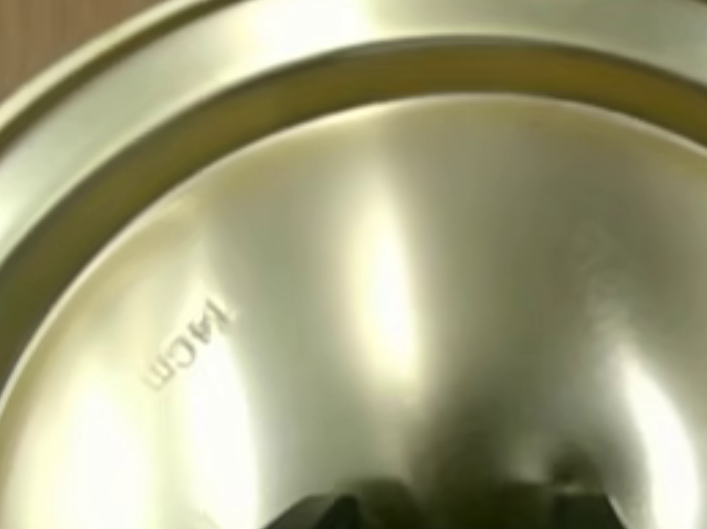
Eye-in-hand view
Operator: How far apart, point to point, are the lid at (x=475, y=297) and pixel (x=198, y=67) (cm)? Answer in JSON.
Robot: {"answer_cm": 5.0}
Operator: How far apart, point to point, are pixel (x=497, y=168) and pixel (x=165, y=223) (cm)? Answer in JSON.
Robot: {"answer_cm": 4.8}
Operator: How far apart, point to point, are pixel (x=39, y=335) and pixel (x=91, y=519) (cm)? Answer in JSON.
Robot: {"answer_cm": 2.7}
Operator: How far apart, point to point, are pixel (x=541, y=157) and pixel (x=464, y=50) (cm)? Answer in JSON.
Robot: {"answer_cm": 1.9}
